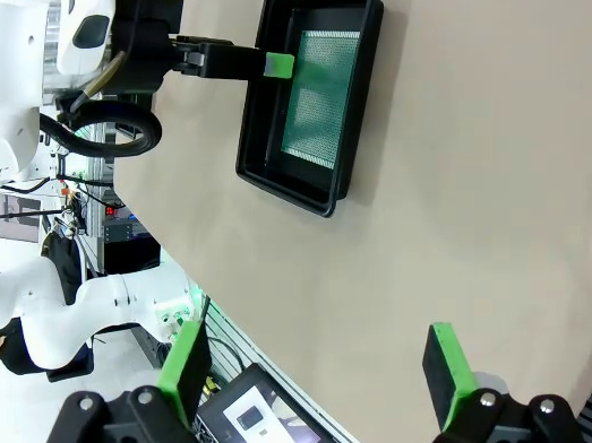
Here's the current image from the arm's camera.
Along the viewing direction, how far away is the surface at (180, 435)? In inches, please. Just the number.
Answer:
3.1
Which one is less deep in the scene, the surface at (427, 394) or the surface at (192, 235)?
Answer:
surface at (427, 394)
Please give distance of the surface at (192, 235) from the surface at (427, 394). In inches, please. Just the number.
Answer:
15.5
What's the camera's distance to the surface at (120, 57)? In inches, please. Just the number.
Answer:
10.6
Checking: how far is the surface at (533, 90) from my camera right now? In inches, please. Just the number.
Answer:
8.2
